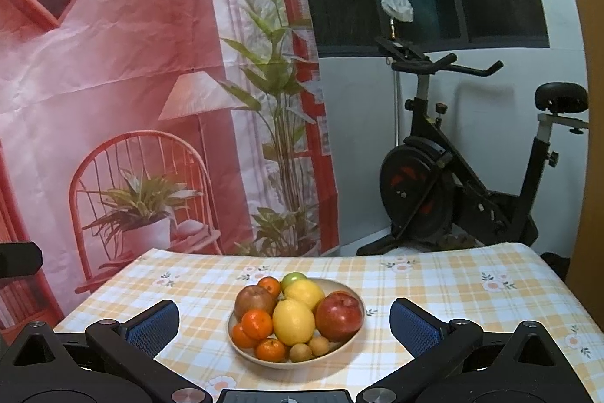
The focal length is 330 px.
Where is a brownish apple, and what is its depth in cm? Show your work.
Position in the image: (254, 298)
Edge pixels: (234, 306), (276, 296)
Apparent span = √((276 − 234)² + (306 − 296)²) = 43 px
Actual span ≈ 6.1 cm
Depth = focal length × actual span ÷ apparent span = 330 × 6.1 ÷ 43 = 46.8 cm
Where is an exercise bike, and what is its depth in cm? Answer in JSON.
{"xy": [452, 182], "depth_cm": 124.1}
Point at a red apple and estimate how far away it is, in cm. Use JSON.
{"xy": [340, 315], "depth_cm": 38.3}
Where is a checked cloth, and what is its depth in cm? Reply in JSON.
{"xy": [452, 295], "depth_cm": 44.8}
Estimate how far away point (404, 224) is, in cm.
153.7
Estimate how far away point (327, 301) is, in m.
0.401
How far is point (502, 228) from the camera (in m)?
1.042
